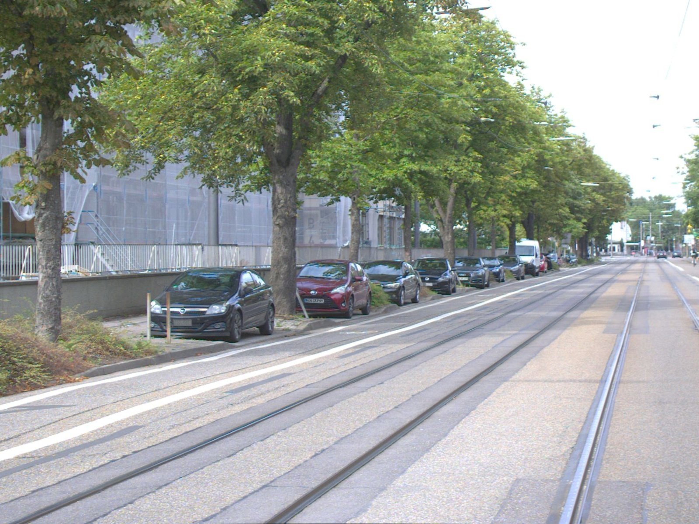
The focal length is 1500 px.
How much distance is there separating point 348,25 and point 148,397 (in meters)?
18.9

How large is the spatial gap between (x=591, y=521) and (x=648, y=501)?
78 cm

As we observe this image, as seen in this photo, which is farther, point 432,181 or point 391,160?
point 432,181

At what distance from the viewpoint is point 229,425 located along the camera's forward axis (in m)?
13.4

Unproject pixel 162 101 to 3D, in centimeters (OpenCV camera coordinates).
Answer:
(-413, -352, 3297)

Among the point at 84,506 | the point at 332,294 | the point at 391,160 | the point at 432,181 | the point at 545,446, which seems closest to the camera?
the point at 84,506

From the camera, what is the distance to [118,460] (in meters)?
11.4

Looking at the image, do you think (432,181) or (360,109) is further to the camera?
(432,181)

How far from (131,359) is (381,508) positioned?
13714mm

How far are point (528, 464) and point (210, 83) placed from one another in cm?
2065

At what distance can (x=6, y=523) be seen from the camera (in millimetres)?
8581

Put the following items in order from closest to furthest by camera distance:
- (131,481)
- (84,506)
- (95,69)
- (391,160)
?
(84,506) < (131,481) < (95,69) < (391,160)

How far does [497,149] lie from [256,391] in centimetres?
5020

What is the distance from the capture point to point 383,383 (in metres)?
17.6

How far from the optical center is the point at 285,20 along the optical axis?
3195 cm

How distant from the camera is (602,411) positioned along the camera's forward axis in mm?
14217

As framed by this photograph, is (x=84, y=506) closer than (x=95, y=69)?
Yes

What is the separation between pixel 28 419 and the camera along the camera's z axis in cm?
1464

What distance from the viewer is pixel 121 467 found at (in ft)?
35.7

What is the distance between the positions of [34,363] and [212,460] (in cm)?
814

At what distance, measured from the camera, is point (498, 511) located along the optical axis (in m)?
8.80

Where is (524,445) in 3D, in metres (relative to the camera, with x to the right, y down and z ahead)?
(1.38, 1.43, 11.77)

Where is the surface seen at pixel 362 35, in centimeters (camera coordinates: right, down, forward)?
(28, -485, 3221)
